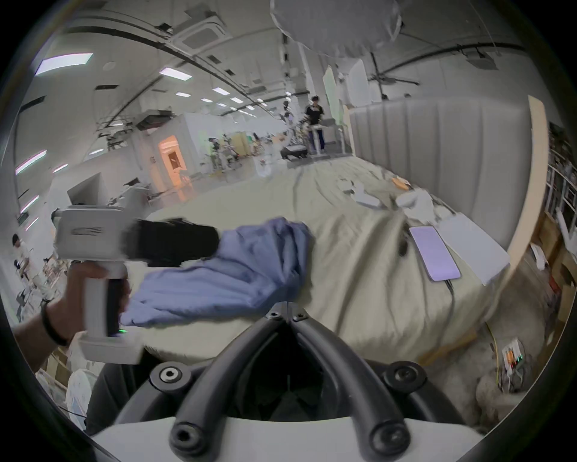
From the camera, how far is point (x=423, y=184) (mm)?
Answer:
About 496 millimetres from the camera.
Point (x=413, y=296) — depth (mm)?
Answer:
Depth: 232 millimetres.
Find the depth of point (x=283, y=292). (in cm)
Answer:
29.7 centimetres or so.
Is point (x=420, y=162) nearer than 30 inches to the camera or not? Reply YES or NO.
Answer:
YES
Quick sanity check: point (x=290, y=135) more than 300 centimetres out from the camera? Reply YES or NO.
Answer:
YES
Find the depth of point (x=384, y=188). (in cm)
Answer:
About 58.2 centimetres.
